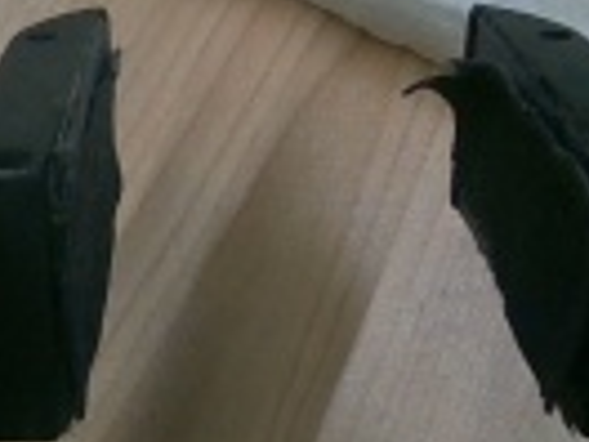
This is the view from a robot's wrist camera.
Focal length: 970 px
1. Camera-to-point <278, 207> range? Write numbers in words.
Thirteen centimetres
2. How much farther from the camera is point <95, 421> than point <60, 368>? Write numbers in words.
Four centimetres
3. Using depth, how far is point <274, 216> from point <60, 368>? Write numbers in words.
Five centimetres
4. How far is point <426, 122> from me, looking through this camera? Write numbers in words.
Thirteen centimetres
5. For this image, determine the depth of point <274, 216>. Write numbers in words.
Thirteen centimetres
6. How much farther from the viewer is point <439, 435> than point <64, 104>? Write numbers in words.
Four centimetres
